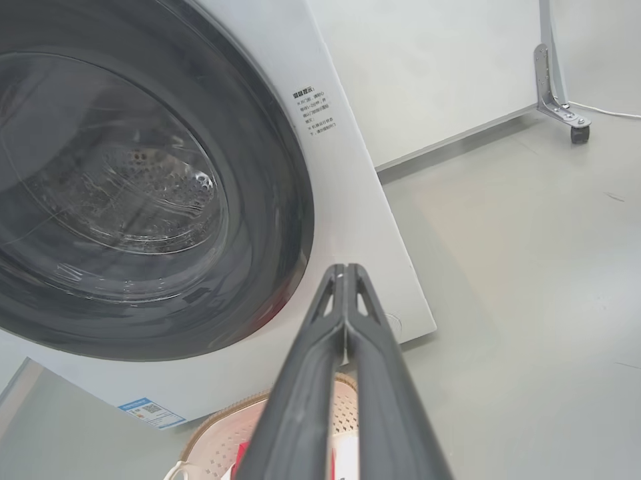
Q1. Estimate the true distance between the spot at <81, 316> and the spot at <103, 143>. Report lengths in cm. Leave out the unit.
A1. 24.5

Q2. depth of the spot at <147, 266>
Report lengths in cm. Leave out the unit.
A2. 49.6

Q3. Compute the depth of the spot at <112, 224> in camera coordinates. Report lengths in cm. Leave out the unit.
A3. 48.3

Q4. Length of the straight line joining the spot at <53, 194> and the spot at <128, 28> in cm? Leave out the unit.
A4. 25.7

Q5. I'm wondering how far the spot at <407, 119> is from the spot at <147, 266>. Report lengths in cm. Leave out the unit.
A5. 80.9

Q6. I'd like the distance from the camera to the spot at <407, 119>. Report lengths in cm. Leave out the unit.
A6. 98.8

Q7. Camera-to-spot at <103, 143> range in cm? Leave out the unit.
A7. 42.3

